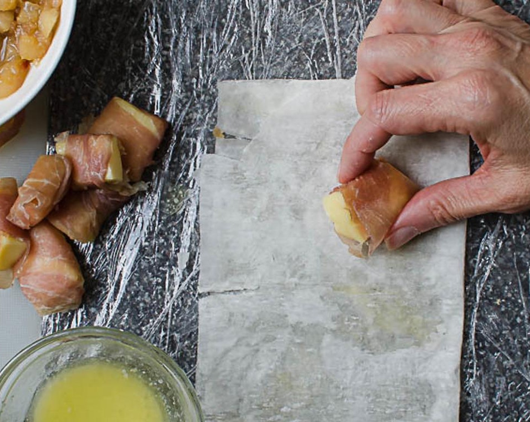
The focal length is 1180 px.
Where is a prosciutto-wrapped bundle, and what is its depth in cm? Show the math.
Position in the image: (369, 206)
Edge pixels: (341, 239), (398, 170)
Apparent size = √((398 − 341)² + (239 − 170)²) = 89 px
Actual size ≈ 4.3 cm
Depth = focal length × actual size / apparent size = 1180 × 4.3 / 89 = 57.0 cm
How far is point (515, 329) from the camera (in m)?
0.58
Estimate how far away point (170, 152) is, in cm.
59.9
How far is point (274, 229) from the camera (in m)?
0.59
